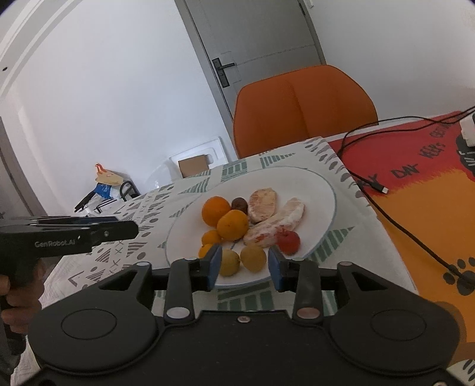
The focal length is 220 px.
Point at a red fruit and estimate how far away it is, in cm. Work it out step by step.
Location: (287, 240)
Opposite edges: (275, 242), (300, 242)
Size in pixels = 300 − 275 = 25 px
True size ≈ 2.5 cm
Distance = focal length × true size ÷ size in pixels = 220 × 2.5 ÷ 25 = 22.0 cm
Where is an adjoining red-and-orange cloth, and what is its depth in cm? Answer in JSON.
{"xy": [415, 184], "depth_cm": 24.0}
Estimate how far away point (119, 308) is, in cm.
5.3
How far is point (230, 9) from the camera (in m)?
1.184
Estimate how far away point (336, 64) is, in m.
1.219
